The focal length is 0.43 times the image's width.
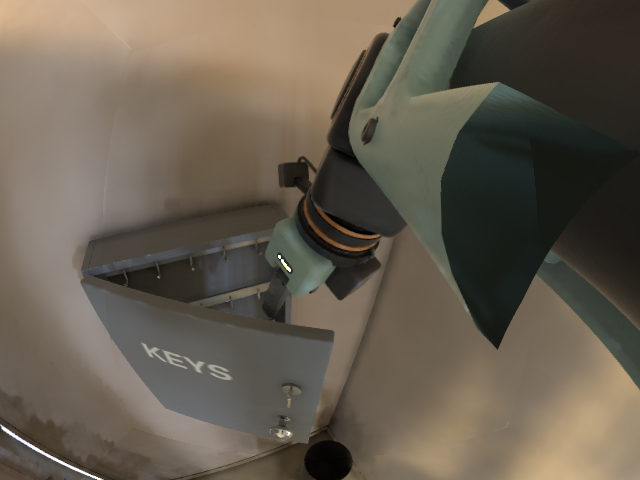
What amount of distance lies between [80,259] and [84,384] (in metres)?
0.357

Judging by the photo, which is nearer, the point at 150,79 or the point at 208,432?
the point at 150,79

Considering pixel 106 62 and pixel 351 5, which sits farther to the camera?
pixel 351 5

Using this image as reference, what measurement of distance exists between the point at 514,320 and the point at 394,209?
0.418 m

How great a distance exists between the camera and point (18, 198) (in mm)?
207

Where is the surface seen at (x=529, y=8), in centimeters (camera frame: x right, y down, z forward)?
(2.9, -3.2, 2.1)

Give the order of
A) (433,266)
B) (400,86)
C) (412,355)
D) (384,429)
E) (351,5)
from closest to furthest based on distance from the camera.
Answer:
(400,86)
(351,5)
(433,266)
(412,355)
(384,429)

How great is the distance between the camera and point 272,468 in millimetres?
1153

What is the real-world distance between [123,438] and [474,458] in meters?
1.033

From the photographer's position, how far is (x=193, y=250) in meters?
0.324

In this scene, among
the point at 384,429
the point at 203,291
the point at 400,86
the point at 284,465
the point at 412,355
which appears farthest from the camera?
the point at 284,465

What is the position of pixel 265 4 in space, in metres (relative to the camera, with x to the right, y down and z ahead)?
(-0.069, -0.298, 0.258)

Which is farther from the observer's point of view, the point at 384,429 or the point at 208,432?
the point at 384,429

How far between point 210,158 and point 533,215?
1.252 ft

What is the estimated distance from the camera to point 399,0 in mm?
325

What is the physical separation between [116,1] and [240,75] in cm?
19.5

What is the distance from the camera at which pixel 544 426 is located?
323mm

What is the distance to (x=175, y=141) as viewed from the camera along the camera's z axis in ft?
1.003

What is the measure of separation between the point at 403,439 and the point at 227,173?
95.7 cm

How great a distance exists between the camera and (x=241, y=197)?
400 millimetres

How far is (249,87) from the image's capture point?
31.6cm

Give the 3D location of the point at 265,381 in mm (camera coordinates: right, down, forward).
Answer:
(-62, 161, 284)

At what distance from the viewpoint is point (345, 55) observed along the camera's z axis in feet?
1.148
